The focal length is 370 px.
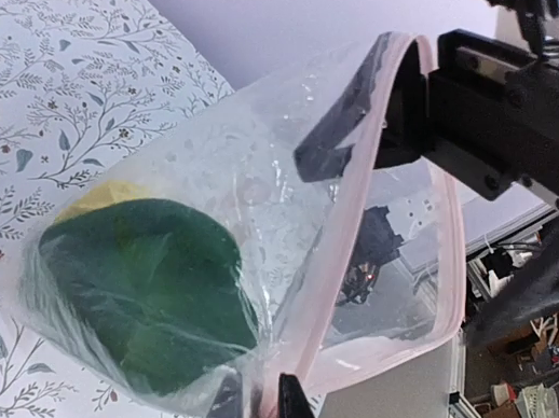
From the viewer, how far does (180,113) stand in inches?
22.01

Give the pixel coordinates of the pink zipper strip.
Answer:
(349, 219)

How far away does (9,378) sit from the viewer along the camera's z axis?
23.6 cm

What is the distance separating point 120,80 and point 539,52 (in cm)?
53.6

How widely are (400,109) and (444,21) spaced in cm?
52.4

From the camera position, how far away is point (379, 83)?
139 millimetres

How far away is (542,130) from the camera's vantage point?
113 mm

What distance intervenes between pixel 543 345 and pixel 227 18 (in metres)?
4.567

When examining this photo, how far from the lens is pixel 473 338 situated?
84 mm

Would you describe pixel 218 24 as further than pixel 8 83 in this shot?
Yes

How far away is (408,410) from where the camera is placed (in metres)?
0.586

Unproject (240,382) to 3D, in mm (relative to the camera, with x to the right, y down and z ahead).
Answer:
(-10, 44, 86)

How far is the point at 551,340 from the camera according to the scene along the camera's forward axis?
335.3 cm

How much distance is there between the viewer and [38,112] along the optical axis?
1.237ft

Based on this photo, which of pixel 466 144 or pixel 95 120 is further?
pixel 95 120

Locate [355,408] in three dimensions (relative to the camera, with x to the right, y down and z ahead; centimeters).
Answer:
(12.0, 30.8, 50.4)

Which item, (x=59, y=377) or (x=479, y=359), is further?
(x=479, y=359)

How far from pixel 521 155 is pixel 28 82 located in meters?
0.516
